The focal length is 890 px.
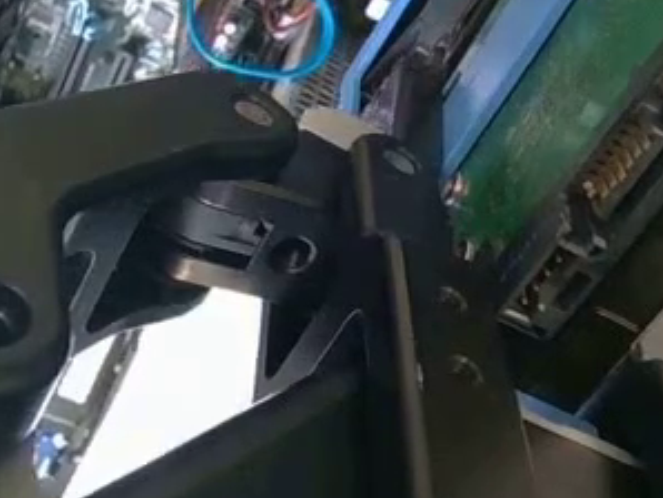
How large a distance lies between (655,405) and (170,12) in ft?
1.17

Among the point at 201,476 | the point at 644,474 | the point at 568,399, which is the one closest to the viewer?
the point at 201,476

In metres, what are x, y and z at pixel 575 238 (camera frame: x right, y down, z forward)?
(0.030, -0.001, 0.105)

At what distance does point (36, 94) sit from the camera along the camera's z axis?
1.467ft

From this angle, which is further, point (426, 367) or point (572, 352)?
point (572, 352)

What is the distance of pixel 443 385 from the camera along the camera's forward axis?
8.0cm

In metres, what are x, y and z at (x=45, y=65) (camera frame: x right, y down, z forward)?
(-0.136, -0.089, 0.437)

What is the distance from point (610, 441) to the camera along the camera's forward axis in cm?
10.5

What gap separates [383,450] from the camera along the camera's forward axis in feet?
0.25

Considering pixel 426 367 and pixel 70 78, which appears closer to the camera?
pixel 426 367

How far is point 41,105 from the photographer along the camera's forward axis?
0.09 metres

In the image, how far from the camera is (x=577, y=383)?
11.3 centimetres

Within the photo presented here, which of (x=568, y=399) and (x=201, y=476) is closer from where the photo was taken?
(x=201, y=476)

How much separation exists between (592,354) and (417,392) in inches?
1.65

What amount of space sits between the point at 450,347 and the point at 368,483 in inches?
0.61

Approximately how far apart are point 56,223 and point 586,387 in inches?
2.70

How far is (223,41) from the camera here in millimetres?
404

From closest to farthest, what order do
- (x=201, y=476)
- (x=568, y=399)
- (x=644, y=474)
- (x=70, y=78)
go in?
(x=201, y=476) → (x=644, y=474) → (x=568, y=399) → (x=70, y=78)

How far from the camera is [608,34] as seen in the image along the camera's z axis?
111mm

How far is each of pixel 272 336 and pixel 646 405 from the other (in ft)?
0.15

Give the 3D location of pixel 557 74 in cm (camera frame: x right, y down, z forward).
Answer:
(3.2, -2.5, 12.1)

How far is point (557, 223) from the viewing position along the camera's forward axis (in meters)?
0.11

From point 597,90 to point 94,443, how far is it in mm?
392
